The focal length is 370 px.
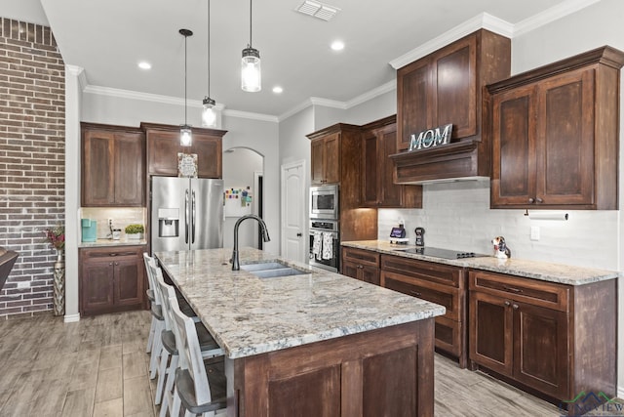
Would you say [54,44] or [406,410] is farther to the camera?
[54,44]

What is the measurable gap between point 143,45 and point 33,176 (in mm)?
2358

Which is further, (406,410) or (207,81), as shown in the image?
(207,81)

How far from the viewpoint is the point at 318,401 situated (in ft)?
4.61

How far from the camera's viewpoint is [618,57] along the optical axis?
2.52 m

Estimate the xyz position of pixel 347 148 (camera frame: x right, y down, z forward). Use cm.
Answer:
(46, -76, 471)

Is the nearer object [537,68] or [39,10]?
[537,68]

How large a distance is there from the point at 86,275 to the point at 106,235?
2.58 feet

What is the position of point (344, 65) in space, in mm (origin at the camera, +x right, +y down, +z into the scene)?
(372, -1620, 4184)

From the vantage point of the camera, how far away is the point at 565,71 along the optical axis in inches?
103

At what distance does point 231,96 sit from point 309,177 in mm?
1645

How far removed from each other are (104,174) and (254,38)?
2.84 metres

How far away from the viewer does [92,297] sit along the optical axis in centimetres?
455

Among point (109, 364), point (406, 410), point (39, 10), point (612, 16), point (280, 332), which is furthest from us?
point (39, 10)

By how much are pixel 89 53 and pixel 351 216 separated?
3485 mm

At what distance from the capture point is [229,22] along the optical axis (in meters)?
3.26

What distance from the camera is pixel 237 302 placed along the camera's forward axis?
1759 mm

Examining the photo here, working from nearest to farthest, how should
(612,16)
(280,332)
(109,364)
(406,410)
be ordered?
1. (280,332)
2. (406,410)
3. (612,16)
4. (109,364)

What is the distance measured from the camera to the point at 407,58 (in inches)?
152

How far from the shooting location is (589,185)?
8.11ft

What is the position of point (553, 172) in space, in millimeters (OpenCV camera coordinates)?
(1763, -264, 2686)

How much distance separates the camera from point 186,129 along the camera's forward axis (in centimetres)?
357

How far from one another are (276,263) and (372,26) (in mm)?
2253
